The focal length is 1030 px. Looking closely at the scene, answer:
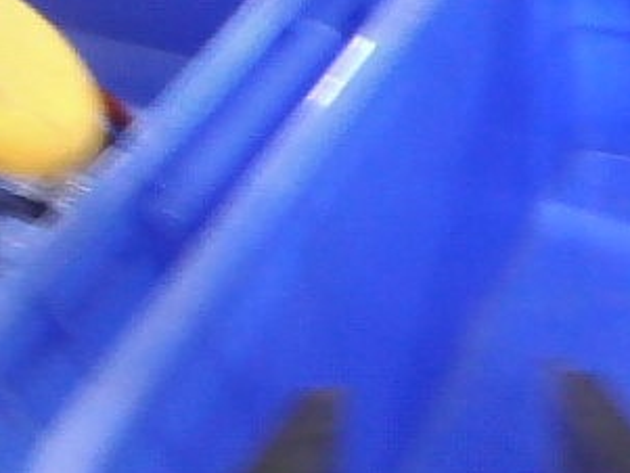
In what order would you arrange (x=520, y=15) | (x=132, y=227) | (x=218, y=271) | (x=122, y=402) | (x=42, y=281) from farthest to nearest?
(x=520, y=15) → (x=132, y=227) → (x=42, y=281) → (x=218, y=271) → (x=122, y=402)

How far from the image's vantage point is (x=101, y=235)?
326 millimetres

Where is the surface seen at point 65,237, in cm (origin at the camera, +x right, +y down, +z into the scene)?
(-7.3, 0.0, 31.7)

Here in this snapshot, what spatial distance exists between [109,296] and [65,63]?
181 mm

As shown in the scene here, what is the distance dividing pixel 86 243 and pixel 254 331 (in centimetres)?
5.9

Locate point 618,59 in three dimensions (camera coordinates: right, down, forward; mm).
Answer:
(137, -80, 452)

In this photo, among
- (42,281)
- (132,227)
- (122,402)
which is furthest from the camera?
(132,227)

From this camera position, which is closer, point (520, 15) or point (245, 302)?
point (245, 302)

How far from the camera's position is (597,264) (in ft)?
1.510

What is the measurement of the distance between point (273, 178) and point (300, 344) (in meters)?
0.055

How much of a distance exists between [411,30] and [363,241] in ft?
0.242

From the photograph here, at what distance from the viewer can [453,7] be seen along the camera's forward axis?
0.366m

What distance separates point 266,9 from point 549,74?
0.500 ft

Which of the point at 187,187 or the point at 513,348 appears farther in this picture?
the point at 513,348

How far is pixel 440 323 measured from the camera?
0.418m

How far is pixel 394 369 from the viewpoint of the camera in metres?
0.391

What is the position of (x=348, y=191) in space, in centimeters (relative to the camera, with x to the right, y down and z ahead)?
(1.1, -1.5, 33.3)

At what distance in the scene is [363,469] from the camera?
38.7 centimetres

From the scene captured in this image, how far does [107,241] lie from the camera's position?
32.9 centimetres

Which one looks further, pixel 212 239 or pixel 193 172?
pixel 193 172

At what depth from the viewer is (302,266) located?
0.319m

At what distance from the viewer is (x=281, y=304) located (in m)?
0.314
